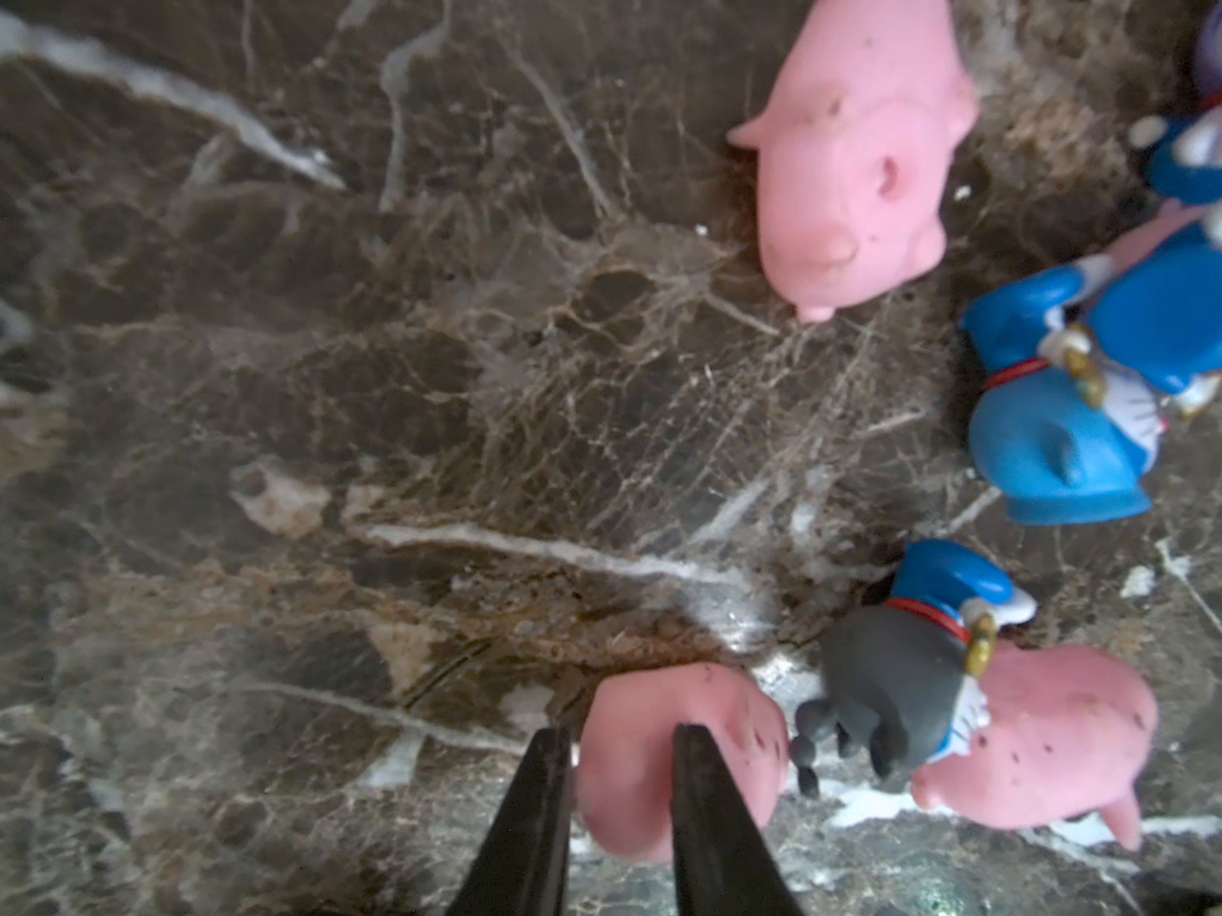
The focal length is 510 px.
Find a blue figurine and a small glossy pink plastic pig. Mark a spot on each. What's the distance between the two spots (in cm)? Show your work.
Blue figurine: at (903, 706), depth ~ 9.4 cm
Small glossy pink plastic pig: at (699, 694), depth ~ 10.1 cm
Difference across the image ~ 3.6 cm
Depth difference = 10.1 - 9.4 = 0.7 cm
Straight-line distance = sqrt(difference across the image**2 + depth difference**2) = sqrt(3.6**2 + 0.7**2) = 3.7 cm
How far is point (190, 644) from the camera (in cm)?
9.9
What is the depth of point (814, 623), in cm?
11.9
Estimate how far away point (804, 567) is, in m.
0.117
